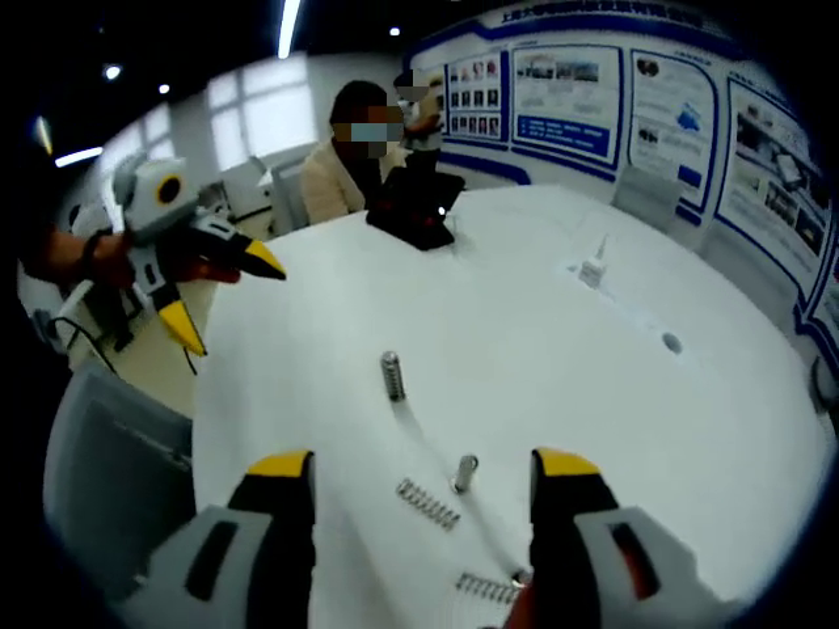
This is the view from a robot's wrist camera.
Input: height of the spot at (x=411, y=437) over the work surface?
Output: 0.0 centimeters.
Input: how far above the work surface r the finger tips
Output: 8.8 centimeters.
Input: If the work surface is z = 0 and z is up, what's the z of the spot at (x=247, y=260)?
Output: 13.0 centimeters.
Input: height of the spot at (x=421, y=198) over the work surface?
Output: 7.3 centimeters.
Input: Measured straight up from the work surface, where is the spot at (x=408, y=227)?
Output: 2.2 centimeters.
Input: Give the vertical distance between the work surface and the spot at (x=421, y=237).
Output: 1.8 centimeters.
